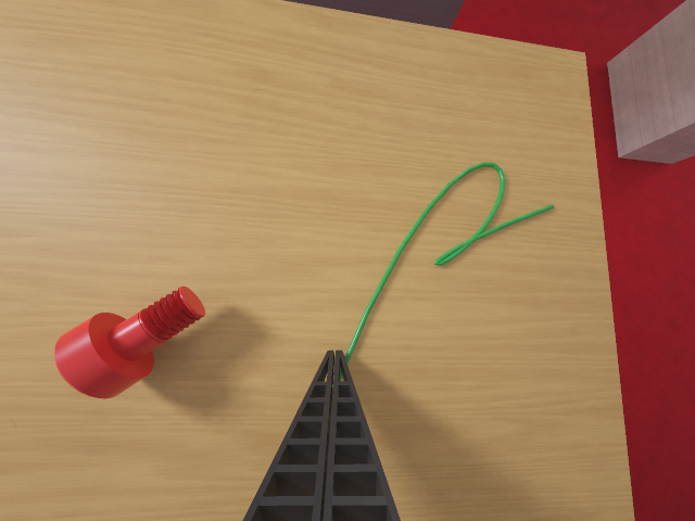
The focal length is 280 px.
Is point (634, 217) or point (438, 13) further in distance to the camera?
point (634, 217)

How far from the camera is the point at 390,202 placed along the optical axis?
0.617 ft

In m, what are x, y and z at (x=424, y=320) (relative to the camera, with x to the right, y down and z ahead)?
(0.049, 0.039, 0.180)

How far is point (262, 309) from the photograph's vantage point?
16.7 cm

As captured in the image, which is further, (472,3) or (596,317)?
(472,3)

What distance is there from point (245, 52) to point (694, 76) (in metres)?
1.344

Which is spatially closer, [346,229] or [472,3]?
[346,229]

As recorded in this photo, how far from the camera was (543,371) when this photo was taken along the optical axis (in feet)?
0.612

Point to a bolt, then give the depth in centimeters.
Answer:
(119, 348), 12.8 centimeters

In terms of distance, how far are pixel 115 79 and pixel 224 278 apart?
0.466 ft

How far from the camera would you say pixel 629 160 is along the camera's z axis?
1.043 m

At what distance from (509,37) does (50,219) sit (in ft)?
4.692

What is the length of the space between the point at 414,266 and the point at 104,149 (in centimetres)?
20.2

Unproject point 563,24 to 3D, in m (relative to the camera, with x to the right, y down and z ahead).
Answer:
(0.842, -0.922, 1.091)

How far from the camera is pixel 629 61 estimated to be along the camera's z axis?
1013 mm

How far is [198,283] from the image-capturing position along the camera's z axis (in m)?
0.164

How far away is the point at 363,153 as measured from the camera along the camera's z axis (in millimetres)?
190

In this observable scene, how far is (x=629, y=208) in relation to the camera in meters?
1.011
